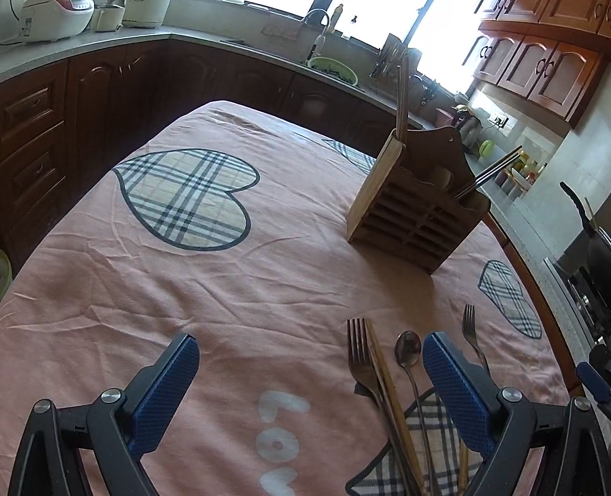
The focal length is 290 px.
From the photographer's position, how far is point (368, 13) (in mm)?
1411

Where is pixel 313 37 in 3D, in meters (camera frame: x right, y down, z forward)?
(0.049, -1.238, 1.442)

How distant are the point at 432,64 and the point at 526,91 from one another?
2.154ft

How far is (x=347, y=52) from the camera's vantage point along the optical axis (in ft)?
4.79

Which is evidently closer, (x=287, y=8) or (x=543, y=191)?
(x=543, y=191)

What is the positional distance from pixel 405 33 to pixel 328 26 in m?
0.48

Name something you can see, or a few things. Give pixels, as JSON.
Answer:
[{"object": "wooden holder", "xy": [418, 216]}]

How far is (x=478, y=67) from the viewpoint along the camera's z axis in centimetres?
144.8

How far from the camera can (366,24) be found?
1.46m

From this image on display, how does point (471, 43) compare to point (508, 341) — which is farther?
point (471, 43)

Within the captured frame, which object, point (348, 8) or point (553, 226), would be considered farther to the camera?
point (348, 8)

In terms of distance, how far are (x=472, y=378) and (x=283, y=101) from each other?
134.4cm

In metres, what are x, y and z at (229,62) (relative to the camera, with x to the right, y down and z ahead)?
(-0.346, -0.848, 1.147)

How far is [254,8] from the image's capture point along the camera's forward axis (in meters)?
1.38

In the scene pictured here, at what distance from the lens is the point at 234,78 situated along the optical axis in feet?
3.90

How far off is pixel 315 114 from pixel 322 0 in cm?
100.3

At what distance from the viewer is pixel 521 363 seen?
0.30 meters

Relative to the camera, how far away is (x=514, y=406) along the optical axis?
2.37 inches
